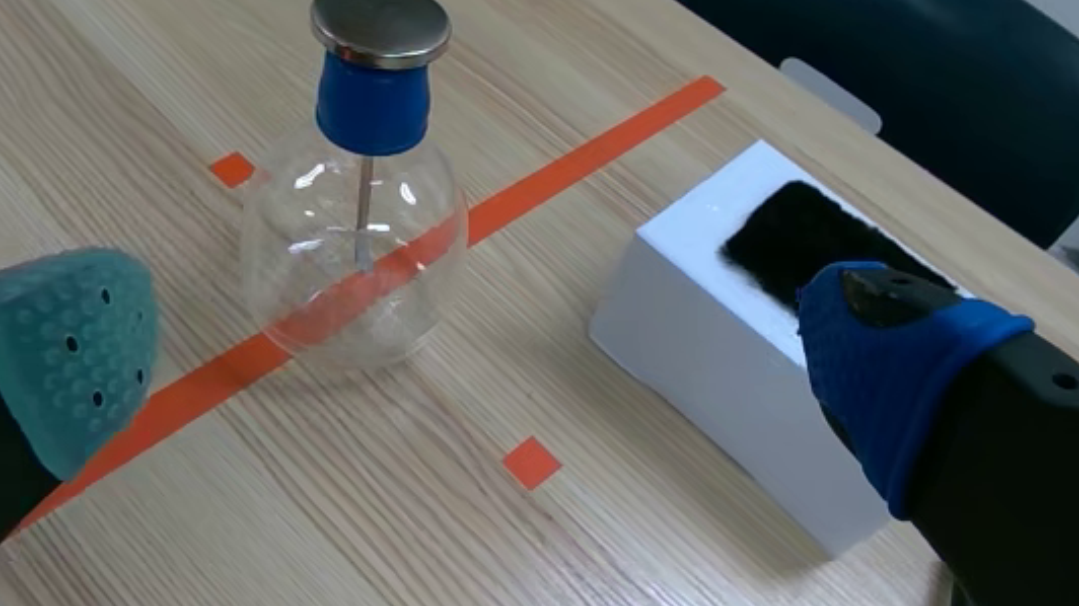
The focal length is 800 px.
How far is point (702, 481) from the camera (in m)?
0.365
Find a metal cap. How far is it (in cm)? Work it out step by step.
Location: (384, 25)
Endpoints: (310, 12), (448, 35)
Apparent size = √((448 − 310)² + (35 − 12)²) = 140 px
Physical size ≈ 4.6 cm
Distance from the camera = focal length × physical size ÷ apparent size = 800 × 4.6 ÷ 140 = 26.3 cm
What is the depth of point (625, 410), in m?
0.379
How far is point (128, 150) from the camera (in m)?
0.404
